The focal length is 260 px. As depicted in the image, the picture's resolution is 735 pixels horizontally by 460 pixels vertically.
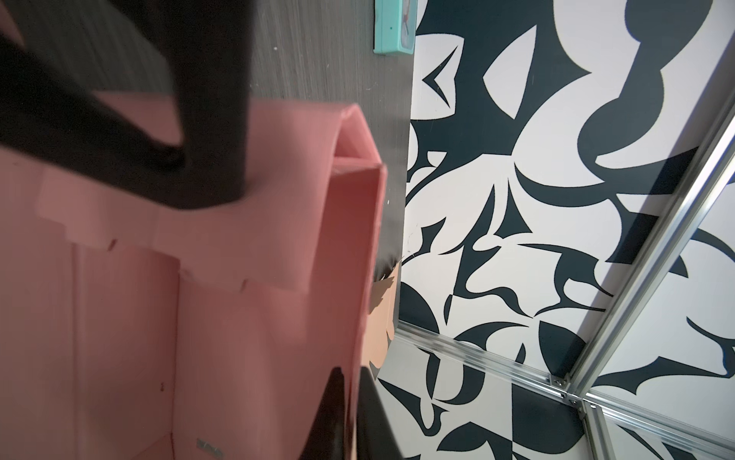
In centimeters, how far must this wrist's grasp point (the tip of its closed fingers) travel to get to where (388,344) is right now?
53.9

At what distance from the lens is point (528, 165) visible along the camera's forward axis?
0.46 meters

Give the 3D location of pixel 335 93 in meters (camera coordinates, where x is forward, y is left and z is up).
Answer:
(0.234, 0.015, 0.118)

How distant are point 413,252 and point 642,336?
0.45m

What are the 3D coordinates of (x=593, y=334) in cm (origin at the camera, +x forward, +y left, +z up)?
(52.8, -50.0, -19.7)

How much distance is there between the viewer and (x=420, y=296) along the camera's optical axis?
0.69m

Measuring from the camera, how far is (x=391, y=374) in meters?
0.67

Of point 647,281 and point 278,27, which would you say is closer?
point 278,27

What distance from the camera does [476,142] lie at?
473 millimetres

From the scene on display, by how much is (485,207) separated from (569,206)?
13.1 centimetres

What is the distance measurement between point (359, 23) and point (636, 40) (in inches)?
15.17

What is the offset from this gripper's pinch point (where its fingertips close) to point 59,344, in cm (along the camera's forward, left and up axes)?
(0.1, 10.7, 1.2)

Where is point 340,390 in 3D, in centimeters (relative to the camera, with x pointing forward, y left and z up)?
(8.0, 0.3, -4.6)

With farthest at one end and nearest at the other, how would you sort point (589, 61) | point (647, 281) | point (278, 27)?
point (647, 281)
point (589, 61)
point (278, 27)

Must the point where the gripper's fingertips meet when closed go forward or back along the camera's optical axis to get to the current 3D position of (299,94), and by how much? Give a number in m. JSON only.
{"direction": "forward", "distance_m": 0.098}

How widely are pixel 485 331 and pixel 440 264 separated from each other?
207 mm

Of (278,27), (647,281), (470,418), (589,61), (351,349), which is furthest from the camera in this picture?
(470,418)

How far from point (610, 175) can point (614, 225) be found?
0.09 meters

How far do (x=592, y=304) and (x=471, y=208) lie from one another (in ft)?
0.97

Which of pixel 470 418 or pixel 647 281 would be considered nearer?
pixel 647 281

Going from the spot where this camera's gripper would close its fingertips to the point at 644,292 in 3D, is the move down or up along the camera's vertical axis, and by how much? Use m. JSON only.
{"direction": "down", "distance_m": 0.043}

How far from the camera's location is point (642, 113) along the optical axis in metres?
0.37

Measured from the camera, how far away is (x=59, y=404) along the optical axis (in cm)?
9.9

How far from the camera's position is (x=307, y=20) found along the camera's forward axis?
0.18 metres

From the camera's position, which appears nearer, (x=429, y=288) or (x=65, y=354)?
(x=65, y=354)

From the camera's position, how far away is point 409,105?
0.44 meters

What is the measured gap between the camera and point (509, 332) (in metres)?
0.62
